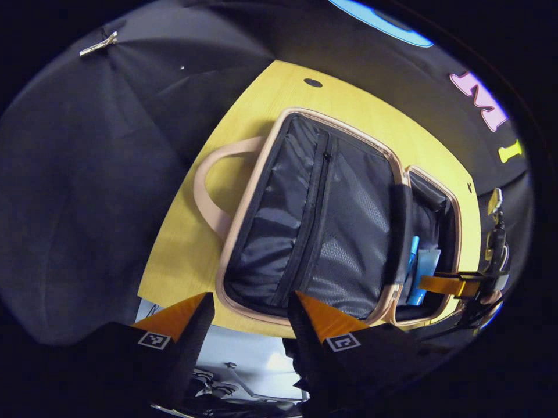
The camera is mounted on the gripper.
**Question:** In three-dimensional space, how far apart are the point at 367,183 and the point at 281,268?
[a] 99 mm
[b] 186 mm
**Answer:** [b]

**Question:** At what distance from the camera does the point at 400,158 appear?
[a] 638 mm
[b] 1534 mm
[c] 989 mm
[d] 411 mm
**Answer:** [d]

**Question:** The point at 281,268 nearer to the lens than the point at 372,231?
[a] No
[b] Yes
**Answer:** [b]

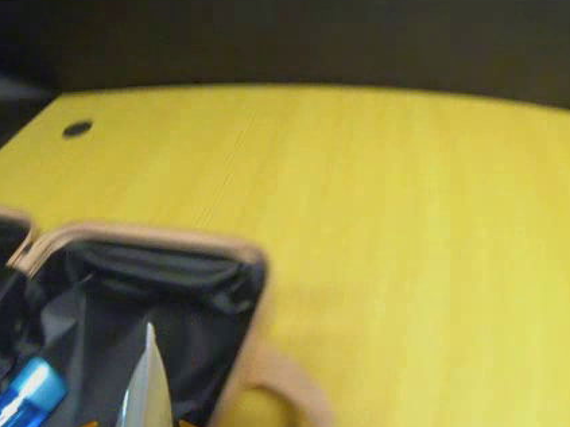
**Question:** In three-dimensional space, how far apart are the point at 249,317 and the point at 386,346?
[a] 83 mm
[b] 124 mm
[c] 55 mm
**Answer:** [b]

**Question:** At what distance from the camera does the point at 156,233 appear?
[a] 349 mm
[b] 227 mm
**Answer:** [a]

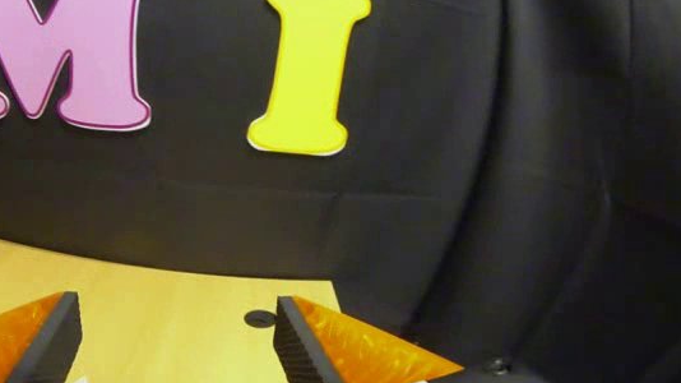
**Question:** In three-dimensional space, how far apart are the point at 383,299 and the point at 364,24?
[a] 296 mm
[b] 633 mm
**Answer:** [b]

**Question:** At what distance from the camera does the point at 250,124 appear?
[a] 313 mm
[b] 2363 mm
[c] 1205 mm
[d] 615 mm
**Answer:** [d]

